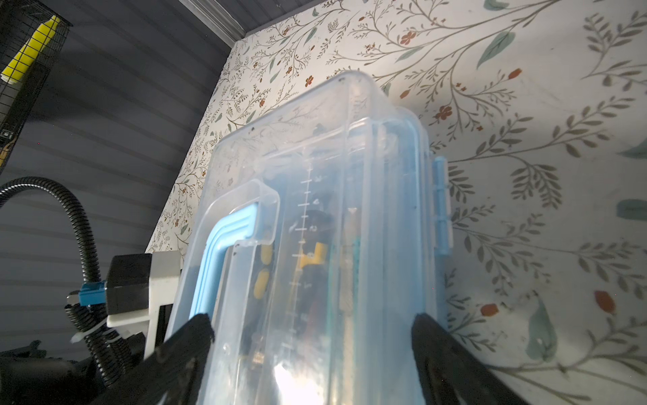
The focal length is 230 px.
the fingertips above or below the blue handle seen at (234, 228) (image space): below
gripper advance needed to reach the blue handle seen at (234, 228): 7.2 cm
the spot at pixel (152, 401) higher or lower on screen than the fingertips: lower
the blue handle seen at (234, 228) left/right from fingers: left: 5.2 cm
